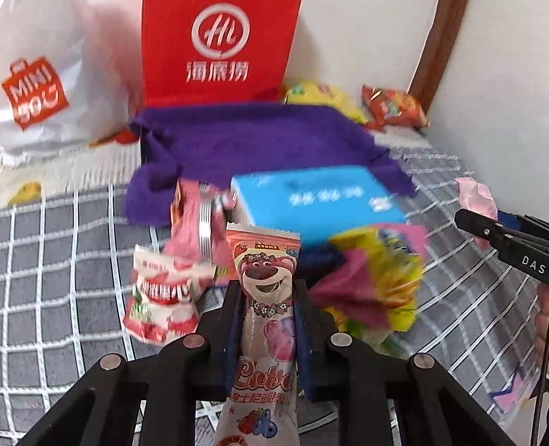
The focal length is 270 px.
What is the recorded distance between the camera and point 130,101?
1.178 ft

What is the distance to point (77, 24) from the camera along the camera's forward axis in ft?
0.65

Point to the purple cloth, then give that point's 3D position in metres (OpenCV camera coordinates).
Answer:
[252, 137], at (-0.032, -0.129, 0.397)

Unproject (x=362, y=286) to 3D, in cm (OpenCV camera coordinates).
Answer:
(6.1, 4.4, 17.9)

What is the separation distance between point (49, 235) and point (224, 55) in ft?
1.10

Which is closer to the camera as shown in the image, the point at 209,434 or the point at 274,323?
the point at 274,323

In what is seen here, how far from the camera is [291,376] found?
87 mm

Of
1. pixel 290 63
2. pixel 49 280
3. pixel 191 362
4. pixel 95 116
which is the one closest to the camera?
pixel 191 362

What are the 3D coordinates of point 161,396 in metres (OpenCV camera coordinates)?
(-0.027, 0.042, 0.052)

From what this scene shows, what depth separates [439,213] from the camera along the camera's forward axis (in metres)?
0.36

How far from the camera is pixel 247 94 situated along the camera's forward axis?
1.332 ft

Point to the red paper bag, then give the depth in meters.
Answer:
(221,34), 0.319 meters

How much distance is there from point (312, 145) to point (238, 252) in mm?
324

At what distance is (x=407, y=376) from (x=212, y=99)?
16.87 inches

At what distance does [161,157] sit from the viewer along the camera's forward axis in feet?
1.00

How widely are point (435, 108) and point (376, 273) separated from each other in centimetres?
69.3

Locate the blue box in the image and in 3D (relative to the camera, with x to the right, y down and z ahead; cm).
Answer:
(315,201), at (3.5, -1.8, 23.2)

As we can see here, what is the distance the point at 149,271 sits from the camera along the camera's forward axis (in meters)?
0.20

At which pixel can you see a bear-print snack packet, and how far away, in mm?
(266, 337), 94 mm

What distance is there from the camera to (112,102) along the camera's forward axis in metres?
0.32

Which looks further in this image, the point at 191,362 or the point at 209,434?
the point at 209,434
